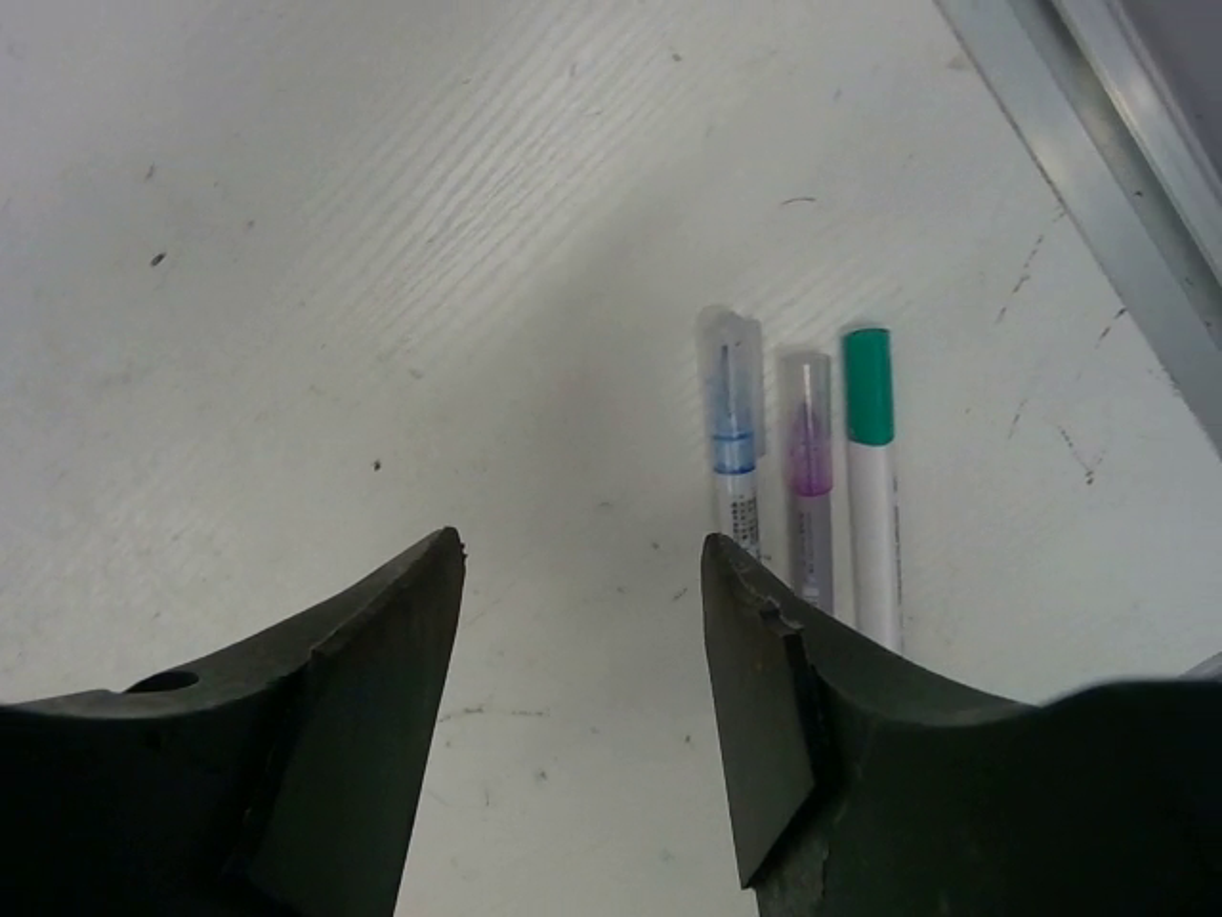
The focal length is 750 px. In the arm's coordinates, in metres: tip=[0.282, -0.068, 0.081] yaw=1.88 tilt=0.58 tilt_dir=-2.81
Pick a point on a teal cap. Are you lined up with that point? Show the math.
Teal cap: at (867, 348)
Spot straight below the gripper: (594, 453)
Offset right in the image ≈ 0.073 m
Offset up in the image ≈ 0.032 m
Image right, in the arm's axes = (cos(yaw), sin(yaw)) = (cos(1.88), sin(1.88)) = (-0.304, 0.953)
Image up, in the arm's axes = (-sin(yaw), cos(yaw)) = (-0.953, -0.304)
Move = offset right × image right + offset up × image up = 0.073 × (-0.304, 0.953) + 0.032 × (-0.953, -0.304) = (-0.053, 0.060) m
New position = tip + move = (0.282, -0.068) + (-0.053, 0.060) = (0.229, -0.008) m
Length of the move = √((-0.053)² + 0.060²) = 0.080 m
Lined up (within 0.02 m)? 0.080 ≥ 0.02, so no
